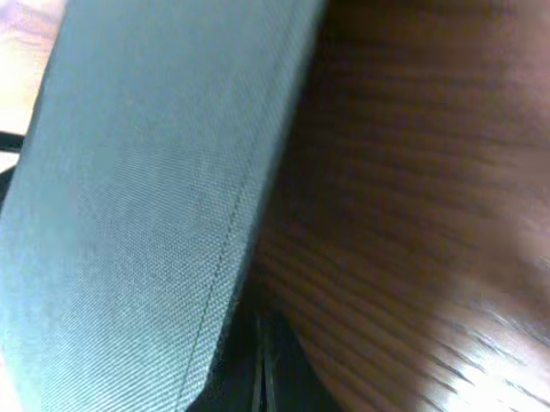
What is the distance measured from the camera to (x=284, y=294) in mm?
147

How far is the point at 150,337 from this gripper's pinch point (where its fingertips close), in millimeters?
34

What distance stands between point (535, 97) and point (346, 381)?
10.1 centimetres

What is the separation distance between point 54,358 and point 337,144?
128 mm

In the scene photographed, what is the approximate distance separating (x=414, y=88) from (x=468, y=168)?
0.089 feet

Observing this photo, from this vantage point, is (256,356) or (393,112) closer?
(256,356)

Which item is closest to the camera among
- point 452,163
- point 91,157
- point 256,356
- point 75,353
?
point 256,356

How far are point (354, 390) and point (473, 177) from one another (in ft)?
0.261

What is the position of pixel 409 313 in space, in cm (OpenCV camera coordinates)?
(3.9, 3.2, 11.1)

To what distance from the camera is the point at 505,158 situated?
9.1 centimetres

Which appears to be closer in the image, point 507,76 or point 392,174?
point 507,76

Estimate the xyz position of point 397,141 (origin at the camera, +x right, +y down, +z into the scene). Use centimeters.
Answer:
(3.6, -1.9, 11.0)

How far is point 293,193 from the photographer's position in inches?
5.53

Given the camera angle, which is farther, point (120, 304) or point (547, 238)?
point (120, 304)

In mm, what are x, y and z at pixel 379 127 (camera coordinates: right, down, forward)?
(32, -24, 114)

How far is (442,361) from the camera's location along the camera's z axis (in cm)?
10.5

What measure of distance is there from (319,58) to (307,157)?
3.4 centimetres

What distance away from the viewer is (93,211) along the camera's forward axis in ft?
0.460

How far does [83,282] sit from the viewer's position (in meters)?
0.133

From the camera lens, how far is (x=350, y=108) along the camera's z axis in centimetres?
12.1

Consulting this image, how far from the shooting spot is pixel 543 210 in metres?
0.087

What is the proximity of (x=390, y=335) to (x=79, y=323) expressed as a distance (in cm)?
10.5

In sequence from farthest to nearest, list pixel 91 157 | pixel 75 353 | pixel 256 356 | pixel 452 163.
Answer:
pixel 91 157 > pixel 75 353 > pixel 452 163 > pixel 256 356

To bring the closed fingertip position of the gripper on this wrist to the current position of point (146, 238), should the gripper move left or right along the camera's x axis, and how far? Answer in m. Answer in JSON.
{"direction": "left", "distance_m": 0.037}

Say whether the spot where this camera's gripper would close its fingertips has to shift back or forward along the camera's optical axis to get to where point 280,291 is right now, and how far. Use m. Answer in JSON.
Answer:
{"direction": "forward", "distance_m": 0.054}

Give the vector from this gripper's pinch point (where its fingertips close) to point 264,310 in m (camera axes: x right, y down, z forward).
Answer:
(0.000, 0.010, 0.062)

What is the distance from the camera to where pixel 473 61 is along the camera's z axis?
95 mm
